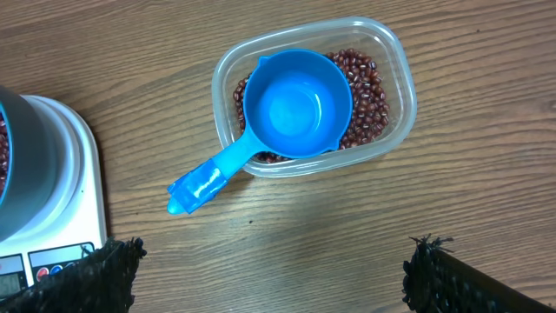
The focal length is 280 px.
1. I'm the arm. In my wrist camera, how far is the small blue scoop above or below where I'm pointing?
Up 0.2 inches
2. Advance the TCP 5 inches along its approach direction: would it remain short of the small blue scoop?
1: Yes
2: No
1
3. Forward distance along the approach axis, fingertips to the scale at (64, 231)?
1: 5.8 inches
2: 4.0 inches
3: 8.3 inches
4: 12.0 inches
1
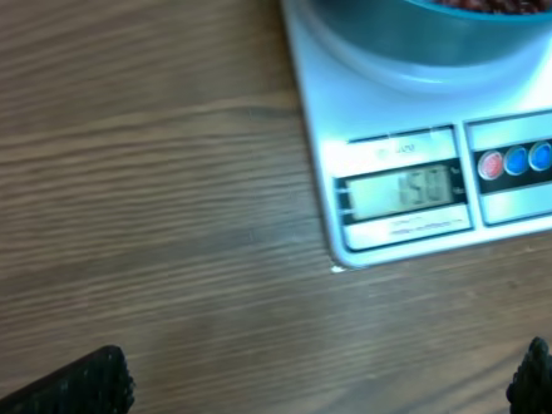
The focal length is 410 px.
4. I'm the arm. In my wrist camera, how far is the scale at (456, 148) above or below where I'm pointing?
Up 0.6 inches
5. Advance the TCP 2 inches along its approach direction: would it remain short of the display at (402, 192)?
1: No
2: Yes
2
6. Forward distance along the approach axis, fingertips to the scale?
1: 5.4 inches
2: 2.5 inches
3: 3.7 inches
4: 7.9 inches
1
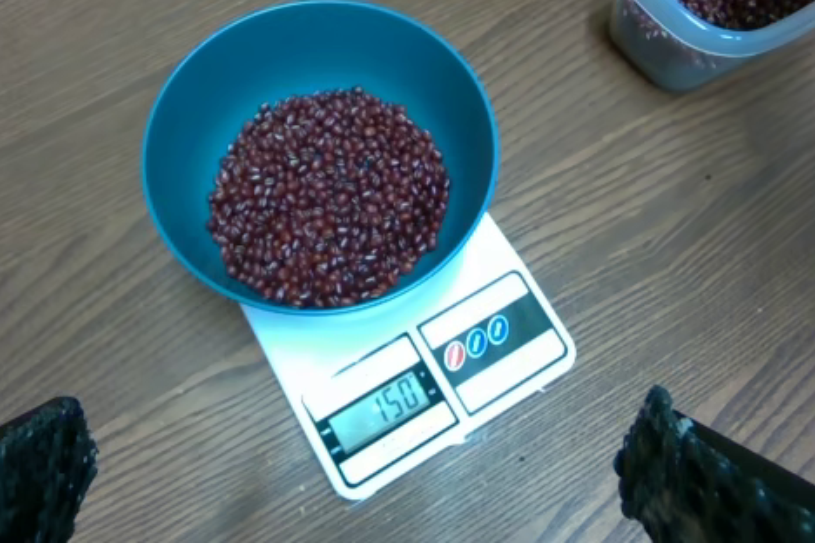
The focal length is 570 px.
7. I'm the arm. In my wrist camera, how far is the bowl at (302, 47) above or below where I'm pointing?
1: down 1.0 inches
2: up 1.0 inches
2
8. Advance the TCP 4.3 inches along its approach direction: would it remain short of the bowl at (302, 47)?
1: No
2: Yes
2
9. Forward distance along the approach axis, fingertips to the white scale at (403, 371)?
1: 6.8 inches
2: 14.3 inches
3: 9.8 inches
1
